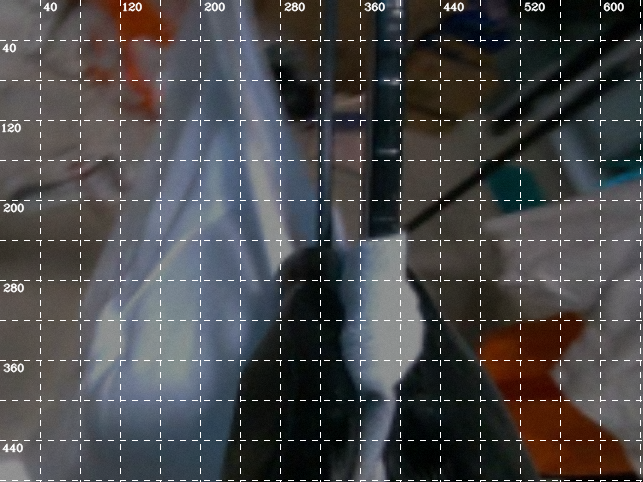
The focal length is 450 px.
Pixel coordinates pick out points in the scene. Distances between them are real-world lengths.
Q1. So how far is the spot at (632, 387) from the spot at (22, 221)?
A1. The distance of the spot at (632, 387) from the spot at (22, 221) is about 109.0 centimeters.

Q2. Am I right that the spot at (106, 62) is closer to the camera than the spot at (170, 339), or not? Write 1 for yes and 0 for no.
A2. 0

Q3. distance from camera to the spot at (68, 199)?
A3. From where the picture was taken, the spot at (68, 199) is about 90.3 centimeters away.

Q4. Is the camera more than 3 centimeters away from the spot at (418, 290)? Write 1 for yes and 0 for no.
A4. 1

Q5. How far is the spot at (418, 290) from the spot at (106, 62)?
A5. The real-world distance between the spot at (418, 290) and the spot at (106, 62) is approximately 110.0 centimeters.

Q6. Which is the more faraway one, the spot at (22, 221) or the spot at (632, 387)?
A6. Of the spot at (22, 221) and the spot at (632, 387), the more remote from the camera is the spot at (22, 221).

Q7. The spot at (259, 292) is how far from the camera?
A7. The spot at (259, 292) lies at roughly 11.0 centimeters from the camera.

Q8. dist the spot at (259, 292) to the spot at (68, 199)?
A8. Going straight from the spot at (259, 292) to the spot at (68, 199) covers 94.3 centimeters.

